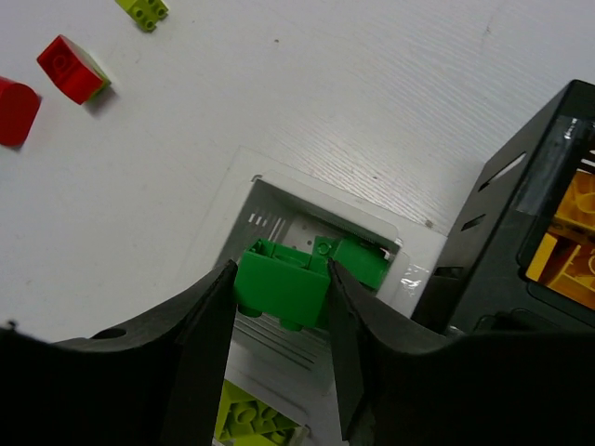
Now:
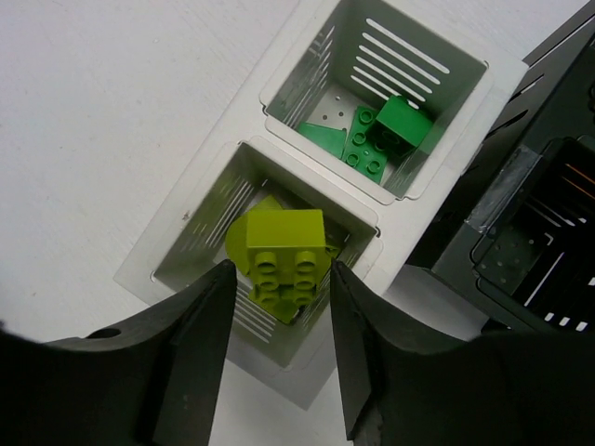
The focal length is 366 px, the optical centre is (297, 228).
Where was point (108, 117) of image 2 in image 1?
[111, 263]
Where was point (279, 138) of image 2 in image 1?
hidden
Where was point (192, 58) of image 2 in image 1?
[176, 198]
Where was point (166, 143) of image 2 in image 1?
[161, 281]
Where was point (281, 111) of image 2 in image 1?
hidden
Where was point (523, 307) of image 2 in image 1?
moved
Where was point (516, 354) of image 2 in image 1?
on the gripper
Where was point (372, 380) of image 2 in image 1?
on the gripper
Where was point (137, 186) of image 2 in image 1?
hidden
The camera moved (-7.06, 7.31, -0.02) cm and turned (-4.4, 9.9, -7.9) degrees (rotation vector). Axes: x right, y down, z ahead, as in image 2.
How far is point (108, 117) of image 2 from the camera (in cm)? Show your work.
In image 1: (111, 263)
Lens distortion: small
With the camera's turn undone = (111, 263) rotated by (4.4, -9.9, 7.9) degrees = (22, 204)
Disparity in y = 204 - 117 = 87 px
Pixels from centre = 204 - 228 = -24 px
Depth = (focal length * move down - pixels from centre * move ahead) / disparity = (366 * 7.31 - (-24) * (-0.02)) / 87 = (2675.46 - 0.48) / 87 = 2674.98 / 87 = 30.7 cm
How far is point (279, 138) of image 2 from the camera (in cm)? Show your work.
In image 1: hidden, so can't triangulate
Estimated depth: about 16.6 cm
